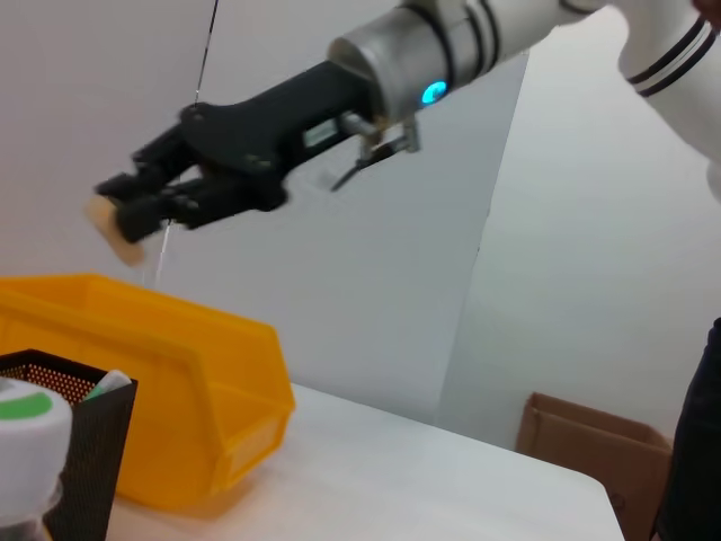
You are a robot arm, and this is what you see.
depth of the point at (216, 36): 87.8 centimetres
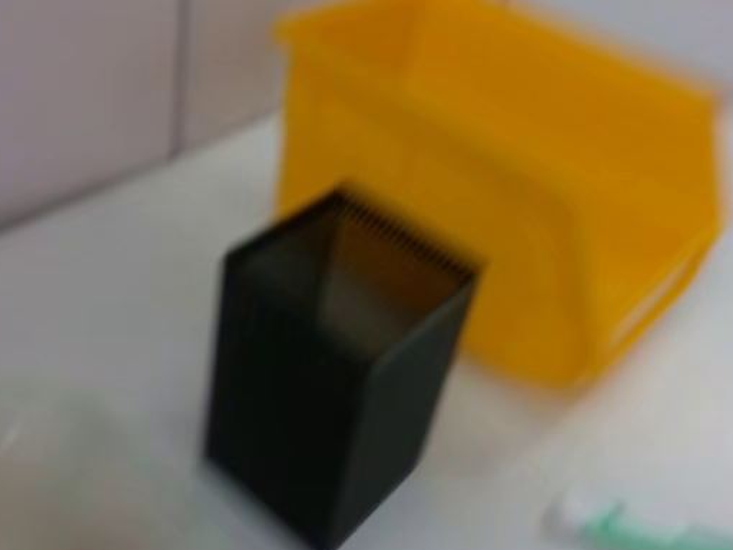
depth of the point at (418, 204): 41.9 centimetres
